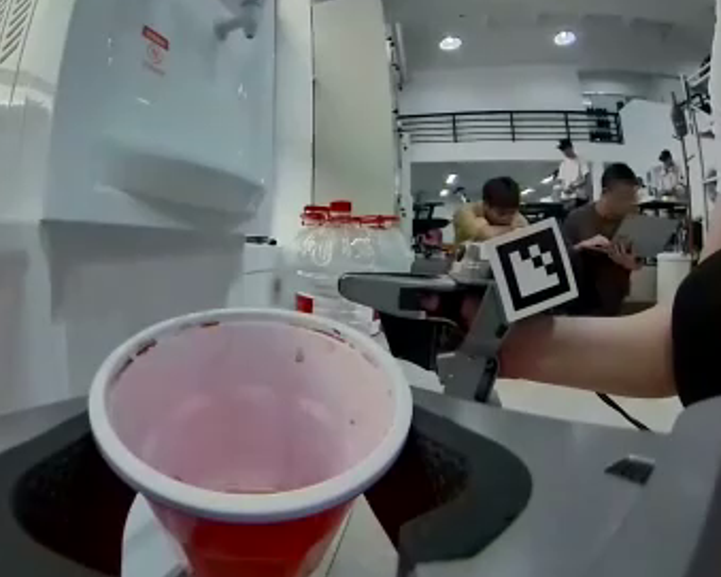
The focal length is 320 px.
depth to the spot at pixel column 332, row 231: 90 cm
depth to the spot at pixel column 20, row 311: 11 cm
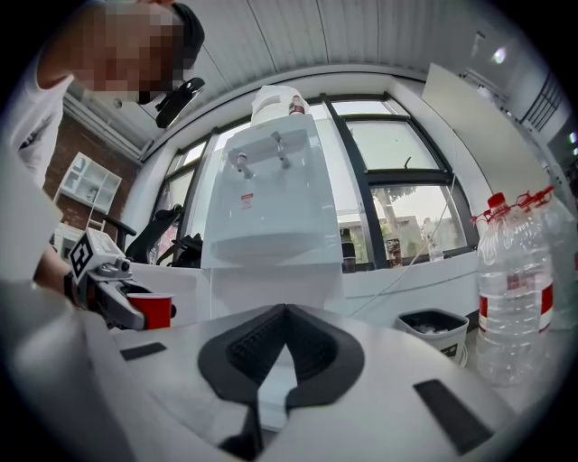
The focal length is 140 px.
depth to the spot at pixel column 226, row 264: 25 cm
depth to the spot at pixel column 353, row 180: 90 cm
